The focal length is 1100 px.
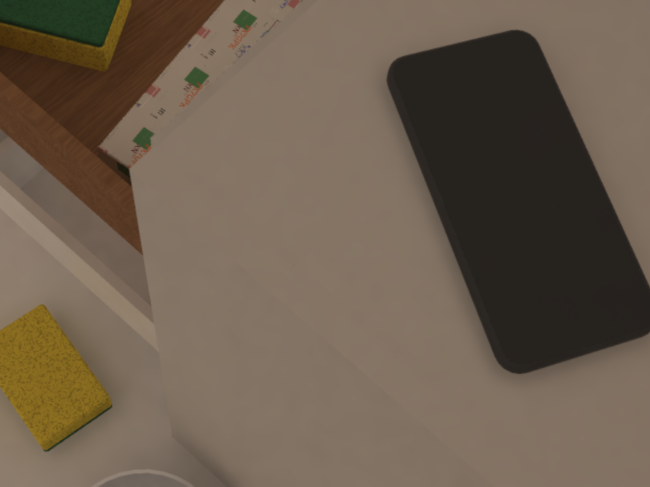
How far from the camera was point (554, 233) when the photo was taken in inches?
17.87

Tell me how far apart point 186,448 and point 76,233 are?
0.206 m

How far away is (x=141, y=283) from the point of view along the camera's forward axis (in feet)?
2.810

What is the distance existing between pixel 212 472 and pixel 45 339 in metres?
0.179

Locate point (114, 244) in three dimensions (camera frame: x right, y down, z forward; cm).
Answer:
(-16.6, 0.1, 86.7)

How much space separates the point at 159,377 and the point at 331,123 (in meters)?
0.527

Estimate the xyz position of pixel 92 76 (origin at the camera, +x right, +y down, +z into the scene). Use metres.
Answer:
(-0.147, -0.105, 0.694)

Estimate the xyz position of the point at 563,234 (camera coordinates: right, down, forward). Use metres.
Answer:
(0.099, -0.004, 0.454)

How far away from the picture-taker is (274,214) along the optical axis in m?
0.454

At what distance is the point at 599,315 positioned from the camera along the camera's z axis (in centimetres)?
44.2

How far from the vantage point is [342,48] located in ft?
1.600

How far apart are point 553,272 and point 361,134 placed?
0.329ft

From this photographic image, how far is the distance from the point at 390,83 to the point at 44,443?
21.27 inches

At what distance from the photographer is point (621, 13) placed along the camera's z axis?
20.04 inches

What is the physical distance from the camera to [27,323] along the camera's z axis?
3.042 ft

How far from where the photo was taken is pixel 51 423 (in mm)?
897

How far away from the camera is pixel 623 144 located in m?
0.483

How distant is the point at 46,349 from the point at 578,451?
593 millimetres
